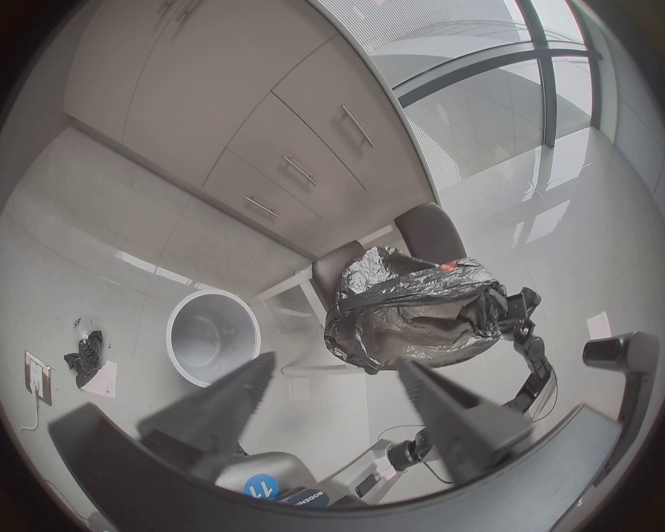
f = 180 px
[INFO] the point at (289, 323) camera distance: 83.1 cm
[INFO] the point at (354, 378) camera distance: 104.7 cm
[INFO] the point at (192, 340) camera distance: 47.2 cm
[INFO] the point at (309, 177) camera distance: 55.1 cm
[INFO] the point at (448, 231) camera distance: 59.2 cm
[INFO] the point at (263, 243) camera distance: 87.7 cm
